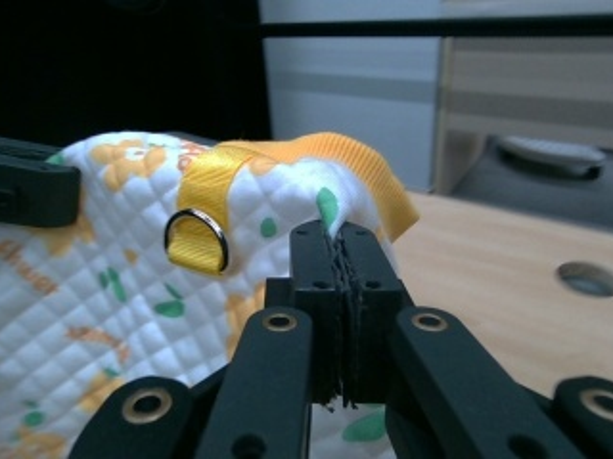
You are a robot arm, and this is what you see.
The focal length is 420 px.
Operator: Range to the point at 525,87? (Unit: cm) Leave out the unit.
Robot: 124.0
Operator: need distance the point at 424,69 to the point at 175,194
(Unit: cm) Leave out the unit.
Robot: 136.4
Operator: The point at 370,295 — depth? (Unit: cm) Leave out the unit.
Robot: 7.3
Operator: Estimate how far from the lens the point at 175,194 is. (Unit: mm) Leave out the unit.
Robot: 134
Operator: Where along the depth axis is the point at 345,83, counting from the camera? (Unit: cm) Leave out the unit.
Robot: 148.1
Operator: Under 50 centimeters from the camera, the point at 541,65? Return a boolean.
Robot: false
